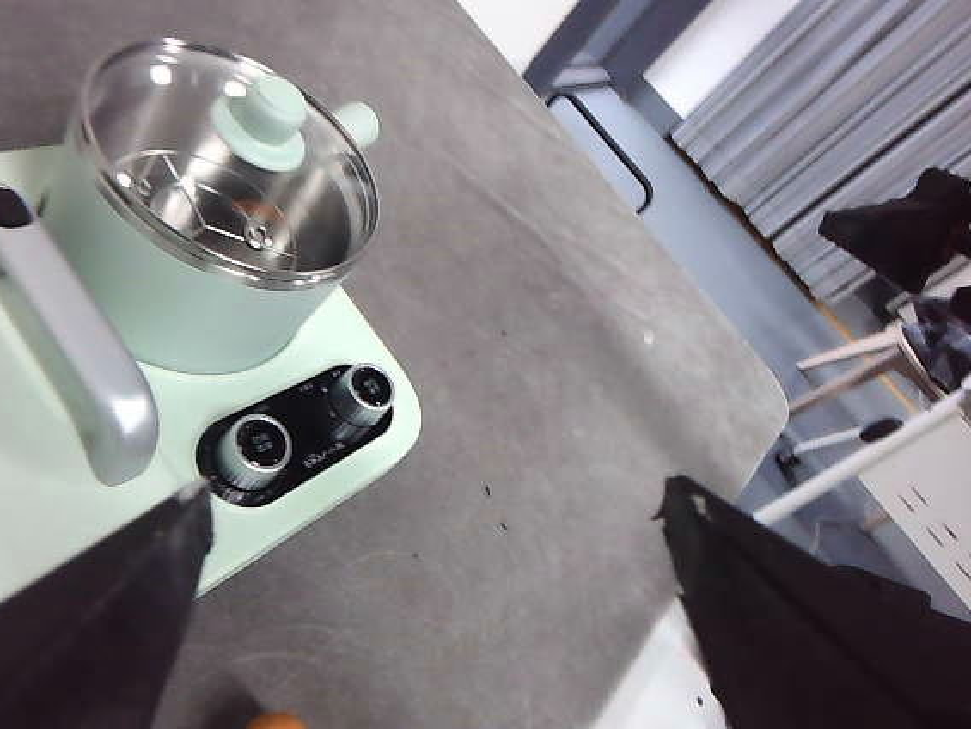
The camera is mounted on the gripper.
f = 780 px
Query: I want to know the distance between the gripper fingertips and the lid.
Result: 0.302 m
